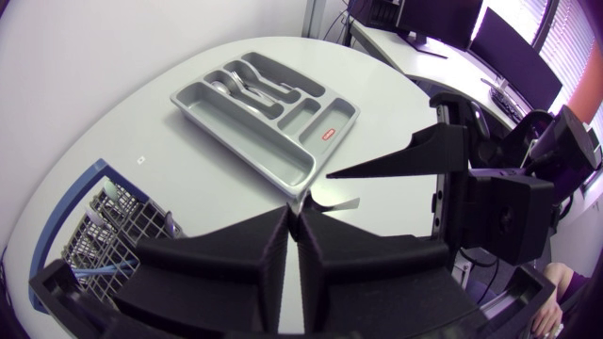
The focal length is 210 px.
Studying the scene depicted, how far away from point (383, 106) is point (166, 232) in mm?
590

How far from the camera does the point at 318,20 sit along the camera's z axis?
74.6 cm

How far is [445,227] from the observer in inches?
4.44

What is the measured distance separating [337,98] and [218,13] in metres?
0.541

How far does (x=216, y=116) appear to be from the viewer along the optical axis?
466 mm

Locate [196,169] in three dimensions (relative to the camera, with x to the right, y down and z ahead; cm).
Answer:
(-18.5, 3.0, 38.2)

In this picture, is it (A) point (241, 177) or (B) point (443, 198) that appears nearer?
(B) point (443, 198)

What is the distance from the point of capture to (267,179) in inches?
15.30

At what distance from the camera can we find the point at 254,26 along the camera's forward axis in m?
0.808

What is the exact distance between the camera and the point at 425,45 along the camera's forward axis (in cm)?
102.0

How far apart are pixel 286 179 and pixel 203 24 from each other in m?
0.614

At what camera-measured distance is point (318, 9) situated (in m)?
0.706

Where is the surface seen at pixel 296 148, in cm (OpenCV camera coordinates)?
(0.7, -1.0, 39.7)

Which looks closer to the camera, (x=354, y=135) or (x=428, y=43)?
(x=354, y=135)

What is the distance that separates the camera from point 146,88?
0.513 m

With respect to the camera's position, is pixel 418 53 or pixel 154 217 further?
pixel 418 53

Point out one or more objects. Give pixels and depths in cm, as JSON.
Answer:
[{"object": "organizer", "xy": [264, 141], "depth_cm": 43.5}]

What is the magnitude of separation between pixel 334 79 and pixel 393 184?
36.3 cm
